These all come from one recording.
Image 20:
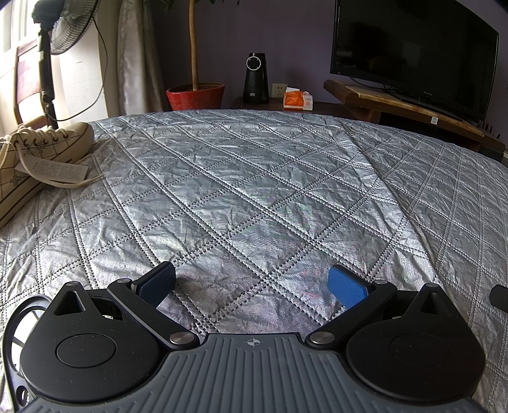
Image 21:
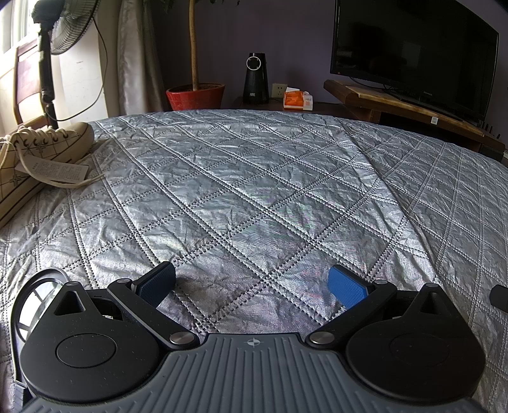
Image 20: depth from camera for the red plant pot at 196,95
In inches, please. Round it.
About 33 inches from the camera.

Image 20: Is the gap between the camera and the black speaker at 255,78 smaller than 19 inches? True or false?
False

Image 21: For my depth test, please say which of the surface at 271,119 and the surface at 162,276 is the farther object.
The surface at 271,119 lies farther out.

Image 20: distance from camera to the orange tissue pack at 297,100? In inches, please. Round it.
Depth: 38 inches.

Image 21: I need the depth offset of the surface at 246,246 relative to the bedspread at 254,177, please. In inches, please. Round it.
Depth difference is -3 inches.

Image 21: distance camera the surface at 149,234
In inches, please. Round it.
7 inches.

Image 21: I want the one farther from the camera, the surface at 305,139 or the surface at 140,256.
The farther one is the surface at 305,139.

